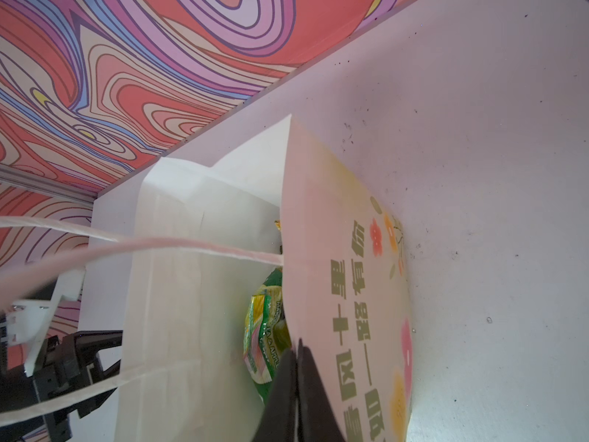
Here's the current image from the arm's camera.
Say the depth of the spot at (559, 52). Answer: about 11.7 inches
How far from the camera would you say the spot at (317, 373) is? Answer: about 3.1 inches
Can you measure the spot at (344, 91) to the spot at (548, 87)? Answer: about 10.3 inches
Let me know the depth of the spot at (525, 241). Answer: about 10.7 inches
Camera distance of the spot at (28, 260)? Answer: about 25.9 inches
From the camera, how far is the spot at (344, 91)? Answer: about 16.9 inches
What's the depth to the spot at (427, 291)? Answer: about 12.0 inches
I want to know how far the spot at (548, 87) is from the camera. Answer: about 11.6 inches
